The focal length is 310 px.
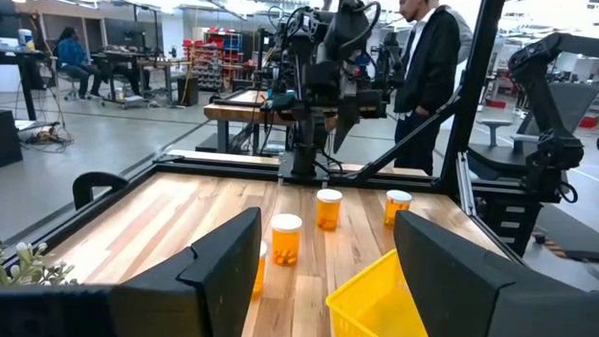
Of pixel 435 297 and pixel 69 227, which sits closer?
pixel 435 297

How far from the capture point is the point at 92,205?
0.56 m

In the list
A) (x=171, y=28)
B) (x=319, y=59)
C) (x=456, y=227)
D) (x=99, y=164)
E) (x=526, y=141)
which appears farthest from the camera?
(x=171, y=28)

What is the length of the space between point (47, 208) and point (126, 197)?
213.6cm

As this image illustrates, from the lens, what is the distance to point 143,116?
4.94 m

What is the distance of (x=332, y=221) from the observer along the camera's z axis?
1.856 feet

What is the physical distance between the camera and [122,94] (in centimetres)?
475.5

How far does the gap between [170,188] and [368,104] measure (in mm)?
463

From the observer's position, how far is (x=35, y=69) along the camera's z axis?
3.70 meters

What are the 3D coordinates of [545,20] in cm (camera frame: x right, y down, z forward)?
(273.9, -164.3, 338.3)

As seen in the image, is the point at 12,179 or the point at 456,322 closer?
the point at 456,322

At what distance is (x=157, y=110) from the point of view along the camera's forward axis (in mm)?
5384

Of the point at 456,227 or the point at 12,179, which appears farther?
the point at 12,179

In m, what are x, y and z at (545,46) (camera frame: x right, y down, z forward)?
(0.543, -0.269, 0.669)

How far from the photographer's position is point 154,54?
4.55 m

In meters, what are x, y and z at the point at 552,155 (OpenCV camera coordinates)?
(0.563, -0.029, 0.673)

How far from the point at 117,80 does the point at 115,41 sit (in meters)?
0.60

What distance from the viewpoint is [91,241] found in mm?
481

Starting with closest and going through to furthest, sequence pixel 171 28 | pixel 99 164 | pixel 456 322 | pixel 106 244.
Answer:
pixel 456 322 < pixel 106 244 < pixel 99 164 < pixel 171 28

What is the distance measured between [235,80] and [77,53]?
2247 mm

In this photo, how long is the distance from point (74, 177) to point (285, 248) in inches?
117.04

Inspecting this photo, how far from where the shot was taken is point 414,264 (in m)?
0.09

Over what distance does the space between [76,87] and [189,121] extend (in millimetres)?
1870
